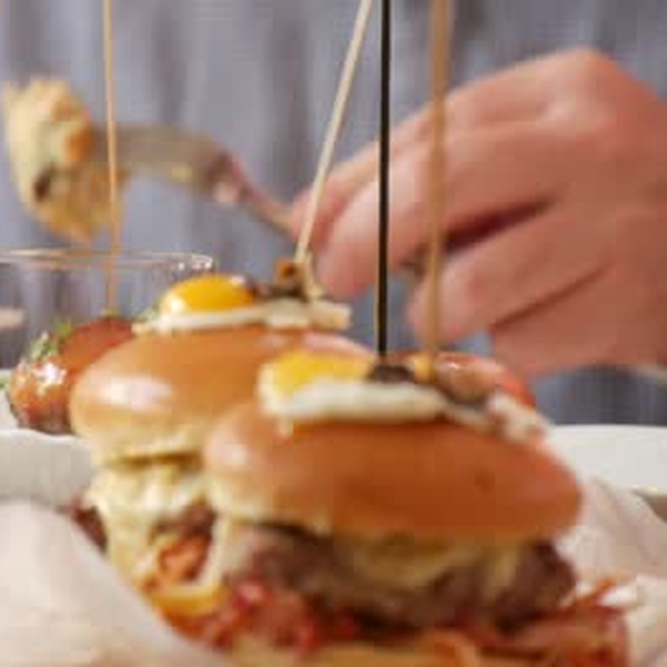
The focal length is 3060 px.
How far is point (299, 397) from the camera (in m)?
0.613
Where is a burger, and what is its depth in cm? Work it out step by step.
Position in the image: (183, 410)
Edge pixels: (107, 552), (286, 264)
Apparent size = sqrt((286 - 107)^2 + (552 - 264)^2) = 339 px
Actual size ≈ 7.4 cm
Distance from the camera = focal length * actual size / apparent size = 3060 * 7.4 / 339 = 66.8 cm
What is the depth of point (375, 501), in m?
0.600
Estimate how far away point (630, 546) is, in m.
0.817
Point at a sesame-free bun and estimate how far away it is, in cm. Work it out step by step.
Position in the image: (390, 481)
Edge pixels: (205, 461), (579, 498)
Apparent size = sqrt((579 - 205)^2 + (498 - 461)^2) = 376 px
Actual size ≈ 7.4 cm
Distance from the camera = focal length * actual size / apparent size = 3060 * 7.4 / 376 = 60.2 cm
